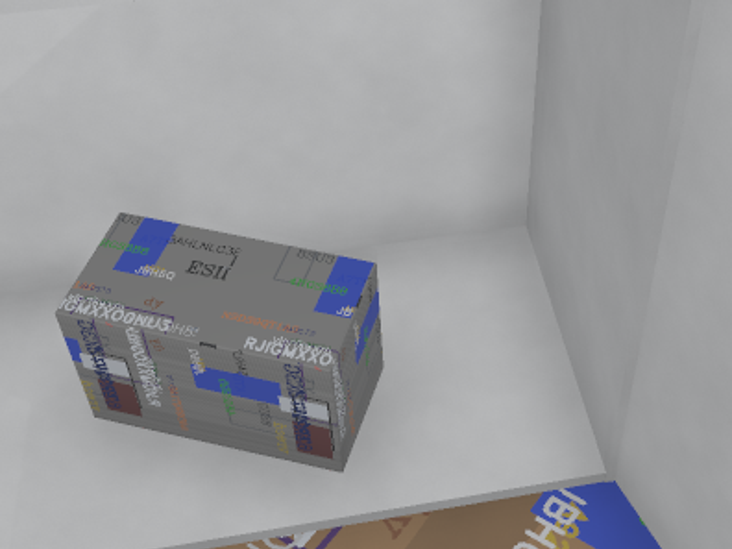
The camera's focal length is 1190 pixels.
Range to the box at (226, 339), in mm? Number only. Answer: 526
Tell me how far it is between the spot at pixel (58, 451) and the spot at pixel (695, 230). (in mm) Number only. Answer: 331
Which is the closer of the two, the spot at pixel (296, 207) or the spot at pixel (137, 12)? Answer: spot at pixel (137, 12)
Estimate the extra distance from the camera to the spot at pixel (348, 152) compared with the spot at pixel (695, 230). (in mm) Number only. Answer: 205
